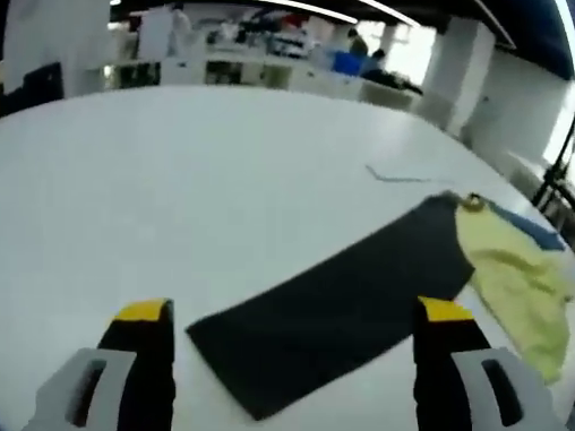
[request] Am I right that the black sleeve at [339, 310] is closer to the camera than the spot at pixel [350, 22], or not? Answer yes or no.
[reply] Yes.
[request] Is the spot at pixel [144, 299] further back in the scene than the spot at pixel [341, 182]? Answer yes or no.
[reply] No.
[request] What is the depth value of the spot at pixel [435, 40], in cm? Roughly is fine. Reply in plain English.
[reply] Around 312 centimeters.
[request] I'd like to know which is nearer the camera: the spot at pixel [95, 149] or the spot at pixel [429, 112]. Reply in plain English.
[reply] Going with the spot at pixel [95, 149].
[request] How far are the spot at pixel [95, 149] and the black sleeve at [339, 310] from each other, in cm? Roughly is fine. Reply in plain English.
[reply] About 44 centimeters, straight-line.
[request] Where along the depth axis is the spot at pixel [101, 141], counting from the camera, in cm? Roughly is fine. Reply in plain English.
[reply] It's about 33 centimeters away.
